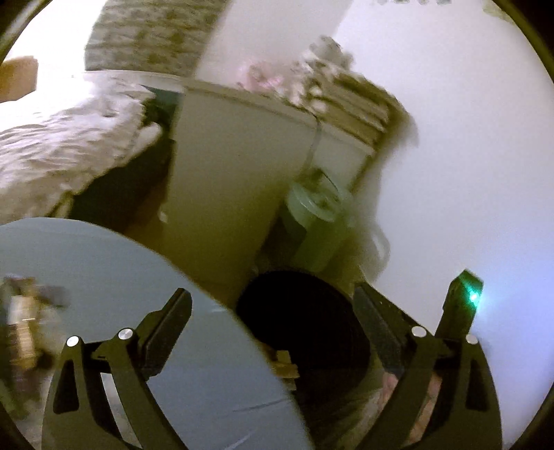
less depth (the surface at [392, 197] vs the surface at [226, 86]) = the surface at [226, 86]
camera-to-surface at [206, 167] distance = 22.4 inches
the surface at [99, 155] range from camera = 20.8 inches
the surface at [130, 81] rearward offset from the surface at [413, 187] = 24.1 inches
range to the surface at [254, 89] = 27.9 inches
